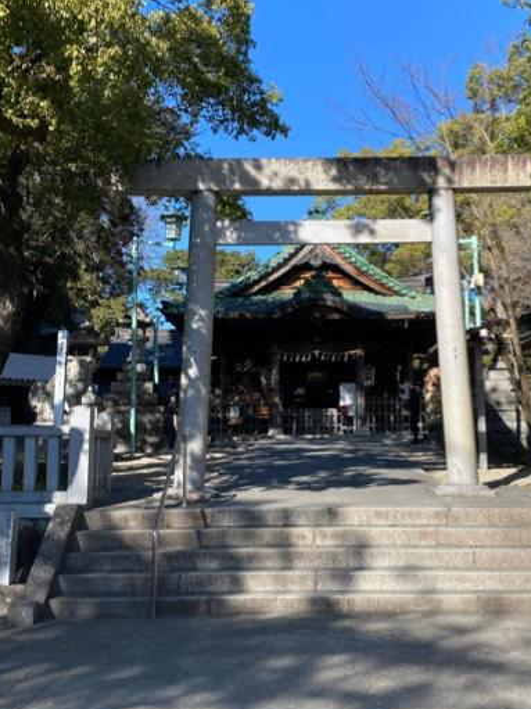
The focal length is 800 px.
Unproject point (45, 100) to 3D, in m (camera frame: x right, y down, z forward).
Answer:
(-2.10, -2.43, 7.92)

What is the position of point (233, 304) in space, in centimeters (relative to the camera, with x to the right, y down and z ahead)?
(-83, -133, 2167)

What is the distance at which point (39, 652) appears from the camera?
601 cm

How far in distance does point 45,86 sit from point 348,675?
6.12m

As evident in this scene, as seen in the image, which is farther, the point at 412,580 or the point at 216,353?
the point at 216,353

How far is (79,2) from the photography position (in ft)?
23.4

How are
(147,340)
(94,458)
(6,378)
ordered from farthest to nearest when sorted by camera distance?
(147,340) > (6,378) > (94,458)

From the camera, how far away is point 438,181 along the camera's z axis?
10312 millimetres

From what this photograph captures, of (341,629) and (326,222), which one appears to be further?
(326,222)

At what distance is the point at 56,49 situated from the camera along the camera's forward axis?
7.49m

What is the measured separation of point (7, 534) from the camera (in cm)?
762

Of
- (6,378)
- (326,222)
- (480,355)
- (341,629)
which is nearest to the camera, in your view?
(341,629)

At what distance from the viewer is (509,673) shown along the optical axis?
506 cm

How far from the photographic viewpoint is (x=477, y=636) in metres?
5.96

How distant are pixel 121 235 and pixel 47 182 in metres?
9.70

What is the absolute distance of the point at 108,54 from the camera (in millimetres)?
7245

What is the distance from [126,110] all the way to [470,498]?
553 cm

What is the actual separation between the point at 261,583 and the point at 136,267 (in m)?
12.1

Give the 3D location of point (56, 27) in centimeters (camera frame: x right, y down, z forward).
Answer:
(-183, -288, 729)

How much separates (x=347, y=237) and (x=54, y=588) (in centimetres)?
587

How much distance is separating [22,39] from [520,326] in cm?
1756

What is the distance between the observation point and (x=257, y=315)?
20694 millimetres

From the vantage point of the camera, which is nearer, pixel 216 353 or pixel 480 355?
pixel 480 355
